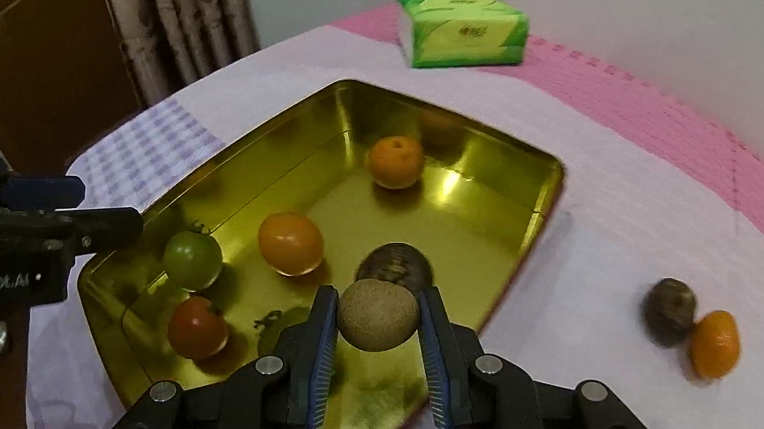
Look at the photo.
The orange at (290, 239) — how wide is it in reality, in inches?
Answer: It measures about 1.4 inches.
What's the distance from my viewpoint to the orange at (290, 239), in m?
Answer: Around 0.181 meters.
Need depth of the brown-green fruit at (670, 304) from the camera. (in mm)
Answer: Roughly 139 millimeters.
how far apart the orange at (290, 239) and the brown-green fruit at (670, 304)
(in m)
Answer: ~0.211 meters
